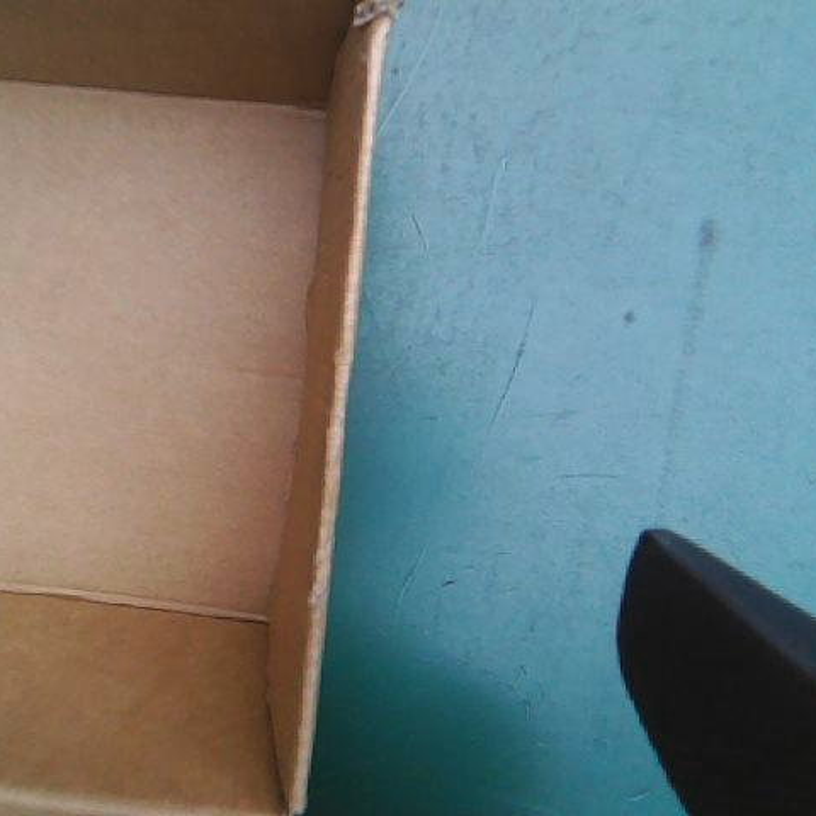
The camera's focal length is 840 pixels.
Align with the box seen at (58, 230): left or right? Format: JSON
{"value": "left"}
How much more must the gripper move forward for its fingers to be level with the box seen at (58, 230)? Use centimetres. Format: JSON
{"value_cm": 19.1}
